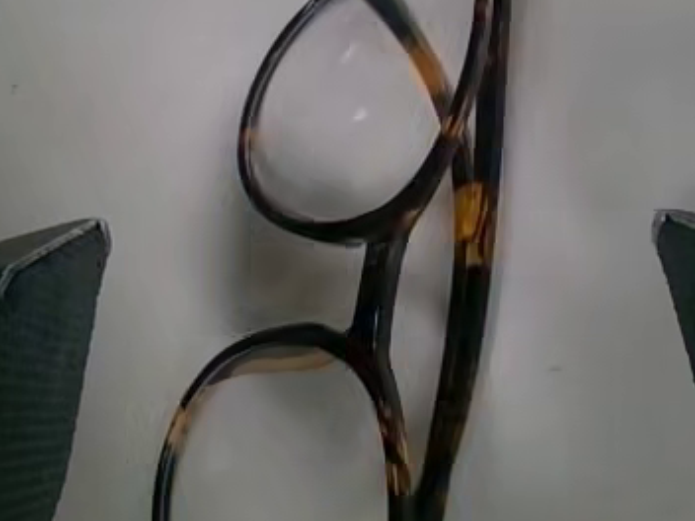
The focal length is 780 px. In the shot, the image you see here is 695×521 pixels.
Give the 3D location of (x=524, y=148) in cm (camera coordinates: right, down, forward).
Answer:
(2.8, -1.8, 12.6)

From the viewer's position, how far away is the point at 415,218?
12.4cm

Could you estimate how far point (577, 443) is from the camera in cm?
11.7

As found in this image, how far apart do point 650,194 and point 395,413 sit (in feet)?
0.168

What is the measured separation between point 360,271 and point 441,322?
0.015 metres

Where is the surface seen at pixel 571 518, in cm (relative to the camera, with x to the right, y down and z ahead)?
(3.1, 3.6, 11.5)

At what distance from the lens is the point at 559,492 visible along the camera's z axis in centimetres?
11.6

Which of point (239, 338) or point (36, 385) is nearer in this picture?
point (36, 385)

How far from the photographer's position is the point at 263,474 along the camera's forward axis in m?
0.126

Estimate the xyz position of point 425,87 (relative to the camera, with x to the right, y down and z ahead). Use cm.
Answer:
(1.3, -3.0, 13.1)

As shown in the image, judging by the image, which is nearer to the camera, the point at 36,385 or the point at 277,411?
the point at 36,385

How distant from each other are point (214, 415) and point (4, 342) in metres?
0.062

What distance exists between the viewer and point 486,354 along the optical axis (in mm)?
122

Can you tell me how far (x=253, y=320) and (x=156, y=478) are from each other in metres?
0.030

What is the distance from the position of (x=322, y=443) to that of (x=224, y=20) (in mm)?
78

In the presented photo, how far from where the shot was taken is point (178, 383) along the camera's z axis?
131 mm

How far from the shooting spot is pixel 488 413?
12.0 centimetres

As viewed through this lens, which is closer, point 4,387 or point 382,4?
point 4,387

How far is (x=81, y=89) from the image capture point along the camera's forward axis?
145 mm

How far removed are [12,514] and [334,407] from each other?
2.41 inches

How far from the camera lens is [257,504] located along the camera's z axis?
0.412 ft
